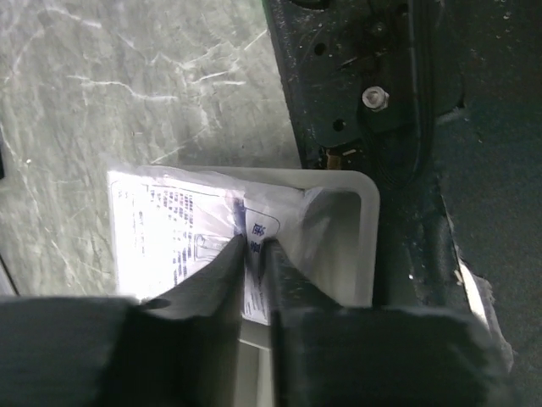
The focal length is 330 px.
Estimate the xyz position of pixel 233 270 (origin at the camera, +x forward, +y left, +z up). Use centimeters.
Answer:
(11.4, 1.3, -2.2)

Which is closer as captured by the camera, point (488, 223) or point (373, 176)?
point (488, 223)

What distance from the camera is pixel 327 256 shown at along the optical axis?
0.154m

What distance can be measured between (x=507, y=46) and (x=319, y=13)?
0.086 meters

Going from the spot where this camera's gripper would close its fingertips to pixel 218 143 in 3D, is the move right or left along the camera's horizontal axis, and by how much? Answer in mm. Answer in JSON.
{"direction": "left", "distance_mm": 27}

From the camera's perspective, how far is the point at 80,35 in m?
0.275

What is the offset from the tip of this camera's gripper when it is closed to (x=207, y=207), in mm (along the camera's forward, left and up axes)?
(6, 23, 17)

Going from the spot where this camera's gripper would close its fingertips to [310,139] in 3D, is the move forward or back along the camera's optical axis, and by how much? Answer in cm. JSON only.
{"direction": "forward", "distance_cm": 3.2}

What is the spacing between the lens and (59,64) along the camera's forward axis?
291 mm

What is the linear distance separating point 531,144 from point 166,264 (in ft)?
0.566

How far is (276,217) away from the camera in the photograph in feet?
0.481

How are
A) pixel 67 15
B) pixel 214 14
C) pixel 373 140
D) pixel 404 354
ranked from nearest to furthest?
1. pixel 404 354
2. pixel 373 140
3. pixel 214 14
4. pixel 67 15

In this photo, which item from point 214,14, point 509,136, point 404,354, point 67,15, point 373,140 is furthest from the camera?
point 67,15

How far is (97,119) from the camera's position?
269mm

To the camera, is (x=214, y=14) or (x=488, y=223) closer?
(x=488, y=223)

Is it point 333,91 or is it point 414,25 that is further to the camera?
point 333,91

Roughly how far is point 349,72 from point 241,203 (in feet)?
0.274

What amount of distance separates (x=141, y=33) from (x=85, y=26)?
2.78 inches

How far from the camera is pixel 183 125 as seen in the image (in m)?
0.226

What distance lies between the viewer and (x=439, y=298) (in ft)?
0.504

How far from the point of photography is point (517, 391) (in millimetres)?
30

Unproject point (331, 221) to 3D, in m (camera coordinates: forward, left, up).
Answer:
(0.151, -0.028, -0.007)

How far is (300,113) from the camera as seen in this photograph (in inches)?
7.19

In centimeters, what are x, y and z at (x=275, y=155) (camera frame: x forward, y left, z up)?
(19.3, -0.3, 2.9)

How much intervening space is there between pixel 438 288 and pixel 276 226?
0.267ft

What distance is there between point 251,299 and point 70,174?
229mm

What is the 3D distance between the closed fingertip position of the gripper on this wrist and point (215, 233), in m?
0.022
